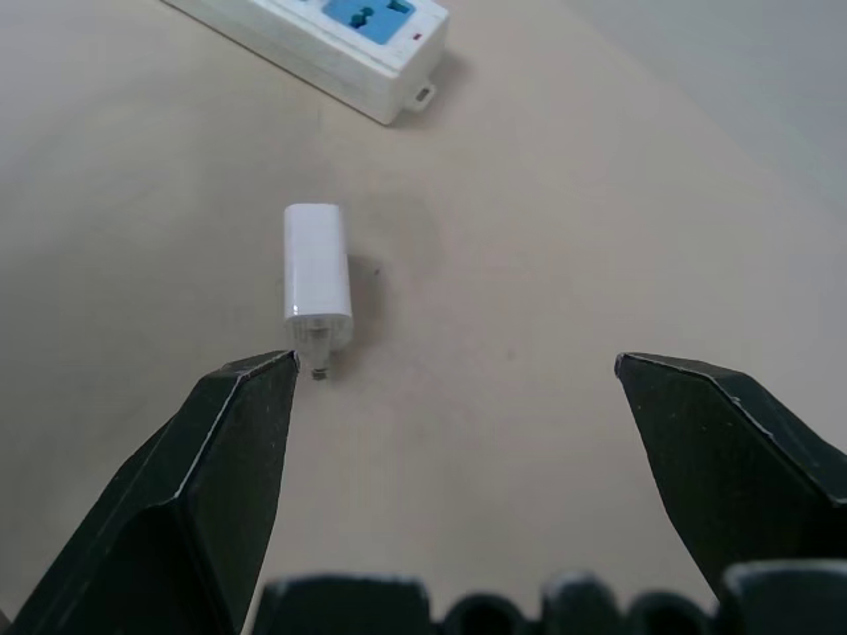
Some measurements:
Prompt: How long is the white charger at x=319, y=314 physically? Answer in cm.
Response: ~6.4 cm

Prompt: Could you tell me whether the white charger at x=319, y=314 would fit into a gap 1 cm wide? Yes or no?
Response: no

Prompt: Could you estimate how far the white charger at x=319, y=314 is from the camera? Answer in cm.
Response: ~16.7 cm

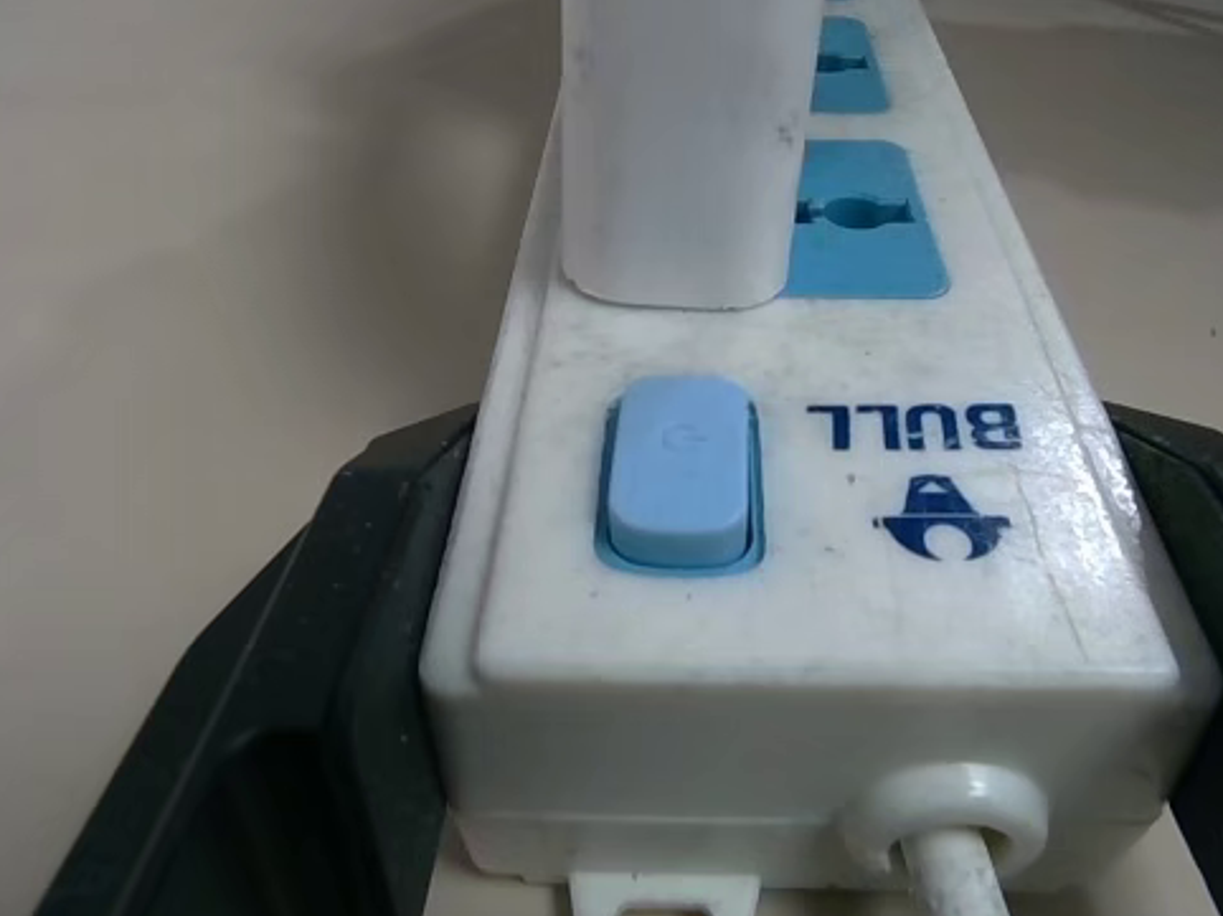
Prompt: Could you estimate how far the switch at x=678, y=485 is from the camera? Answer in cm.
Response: ~7.7 cm

